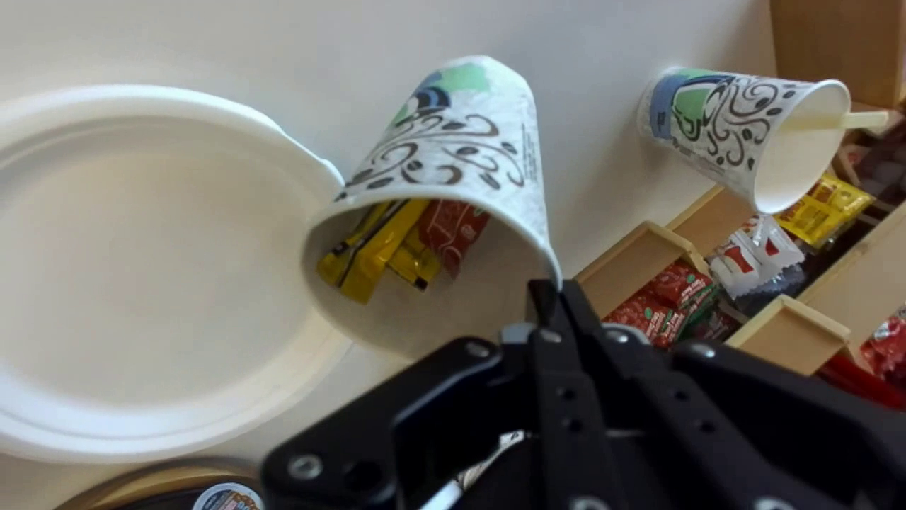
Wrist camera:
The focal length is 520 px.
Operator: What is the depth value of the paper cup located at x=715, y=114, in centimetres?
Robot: Approximately 33.6 centimetres
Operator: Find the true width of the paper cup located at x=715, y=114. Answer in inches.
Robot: Approximately 3.0 inches
